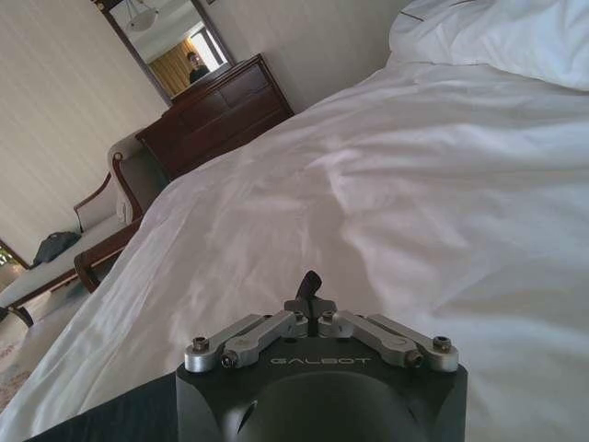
Q1. Tell me which of the point at (492, 200) and the point at (356, 108) is more distant from the lens.
A1. The point at (356, 108) is the farther one.

Q2. What depth does the camera see the point at (80, 409) at? Measure in centimeters.
A2. The depth is 45.2 centimetres.

Q3. what is distance of the point at (229, 20) to the camera
Measure in centimeters.
A3. Its depth is about 290.6 centimetres.

Q4. Let me know the depth of the point at (544, 349). Measure in centimeters.
A4. 24.2 centimetres or so.

